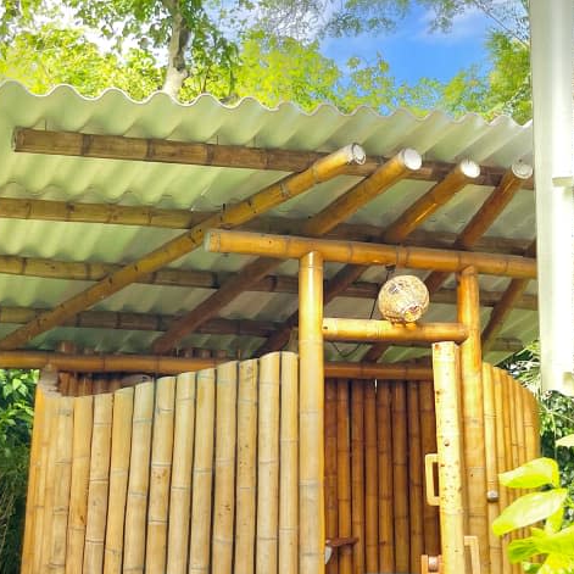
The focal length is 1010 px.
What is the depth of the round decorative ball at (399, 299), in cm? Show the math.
Edge pixels: (376, 299), (429, 299)
True span ~ 23.0 cm
Span in the image = 429 - 376 = 53 px
Depth = focal length * true span / span in the image = 1010 * 23.0 / 53 = 438.3 cm
